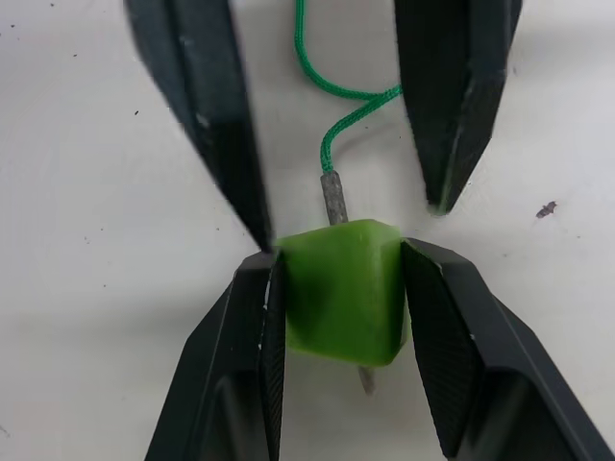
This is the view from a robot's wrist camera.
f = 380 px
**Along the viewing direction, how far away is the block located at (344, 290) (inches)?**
3.2 in.

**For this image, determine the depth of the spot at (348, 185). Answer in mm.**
104 mm.

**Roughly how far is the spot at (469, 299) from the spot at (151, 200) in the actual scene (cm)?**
8.4 cm.

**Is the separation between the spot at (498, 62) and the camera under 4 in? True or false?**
True.

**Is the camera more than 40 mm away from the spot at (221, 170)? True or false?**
True.

